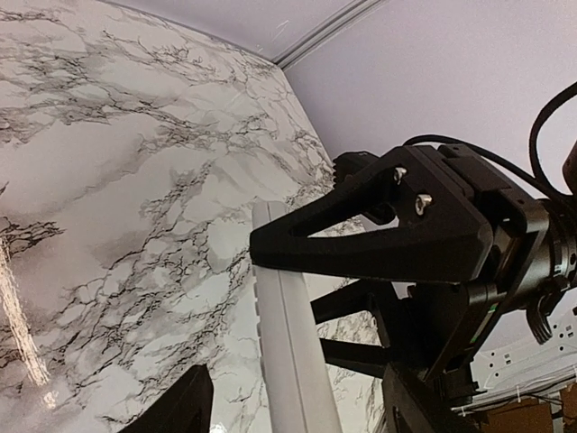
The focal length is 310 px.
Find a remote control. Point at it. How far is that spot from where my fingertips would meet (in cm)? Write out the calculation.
Where the fingertips would meet: at (297, 380), depth: about 9.3 cm
Remote control: at (288, 343), depth: about 8.4 cm
Ahead = object depth - fingertip depth = 8.4 - 9.3 = -0.9 cm
Right of the fingertips: about -0.3 cm
Down from the fingertips: about -1.8 cm
Straight-line distance = sqrt(ahead^2 + right^2 + down^2) = sqrt((-0.9)^2 + (-0.3)^2 + (-1.8)^2) = 2.0 cm
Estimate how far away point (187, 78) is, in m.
0.37
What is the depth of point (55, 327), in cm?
14.9
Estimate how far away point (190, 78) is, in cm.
37.6
